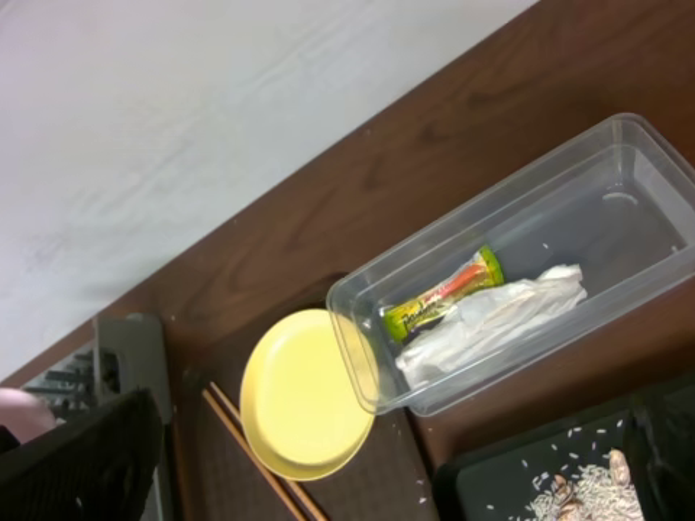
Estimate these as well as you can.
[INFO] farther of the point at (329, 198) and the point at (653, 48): The point at (329, 198).
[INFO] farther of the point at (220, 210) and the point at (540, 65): The point at (220, 210).
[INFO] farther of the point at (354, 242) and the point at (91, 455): The point at (354, 242).
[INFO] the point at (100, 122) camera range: 53.8cm.
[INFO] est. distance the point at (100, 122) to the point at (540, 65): 50.3cm.
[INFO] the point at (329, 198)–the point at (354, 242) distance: 8.0cm.
